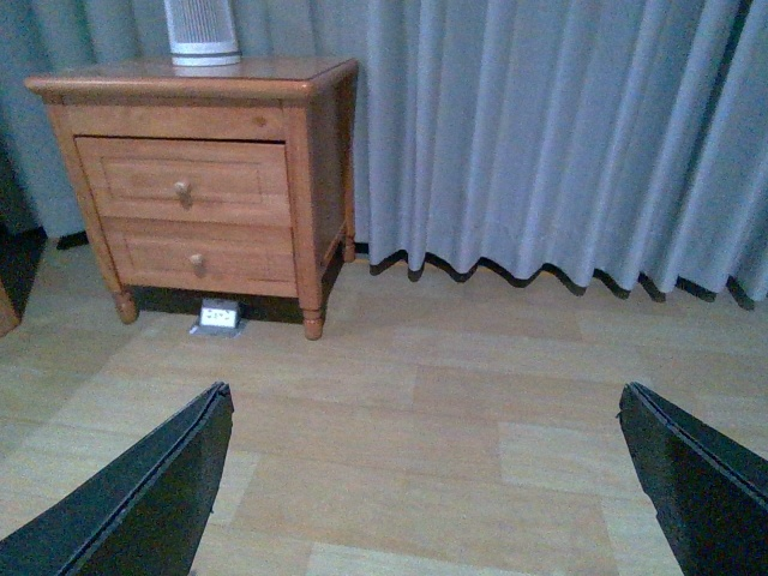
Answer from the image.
The physical width of the drawer @ [187, 180] comes out to 14.1 cm.
